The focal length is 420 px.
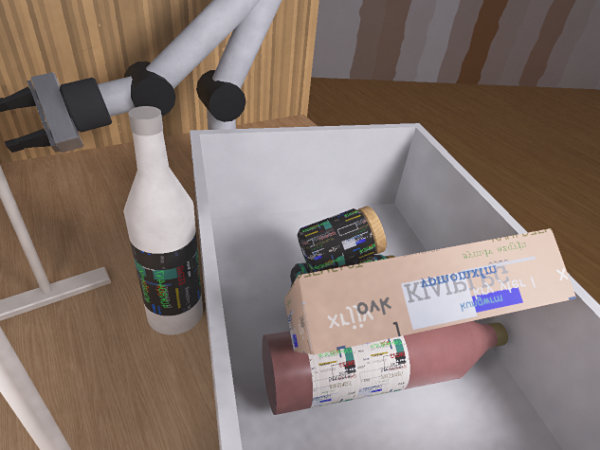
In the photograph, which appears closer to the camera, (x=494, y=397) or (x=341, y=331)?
(x=341, y=331)

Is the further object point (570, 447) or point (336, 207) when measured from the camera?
point (336, 207)

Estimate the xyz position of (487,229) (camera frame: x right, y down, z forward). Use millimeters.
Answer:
(260, 6, 585)

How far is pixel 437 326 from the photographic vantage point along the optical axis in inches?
12.56

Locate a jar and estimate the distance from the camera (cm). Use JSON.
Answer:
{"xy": [342, 240], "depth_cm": 51.9}

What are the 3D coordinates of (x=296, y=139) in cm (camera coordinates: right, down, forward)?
(-0.6, -14.2, 70.3)

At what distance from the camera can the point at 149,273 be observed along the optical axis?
49.7 centimetres

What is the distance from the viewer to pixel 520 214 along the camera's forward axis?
2.106 m

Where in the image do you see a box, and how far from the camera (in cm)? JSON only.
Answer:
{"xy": [425, 291], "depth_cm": 32.6}

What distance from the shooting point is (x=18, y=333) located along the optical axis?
55.1 cm

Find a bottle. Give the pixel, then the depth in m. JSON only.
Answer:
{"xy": [162, 231], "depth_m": 0.457}

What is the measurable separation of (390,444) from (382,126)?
19.46 inches

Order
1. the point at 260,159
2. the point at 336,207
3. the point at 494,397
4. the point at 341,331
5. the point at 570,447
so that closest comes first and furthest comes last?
the point at 341,331, the point at 570,447, the point at 494,397, the point at 260,159, the point at 336,207

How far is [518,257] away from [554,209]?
2.145 m

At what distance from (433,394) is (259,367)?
223mm

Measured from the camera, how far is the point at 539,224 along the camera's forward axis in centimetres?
205.7

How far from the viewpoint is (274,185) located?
75.1 cm

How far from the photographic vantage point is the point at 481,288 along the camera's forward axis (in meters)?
0.331

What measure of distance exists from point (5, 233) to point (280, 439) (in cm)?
55.6

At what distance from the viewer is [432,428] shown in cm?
49.7
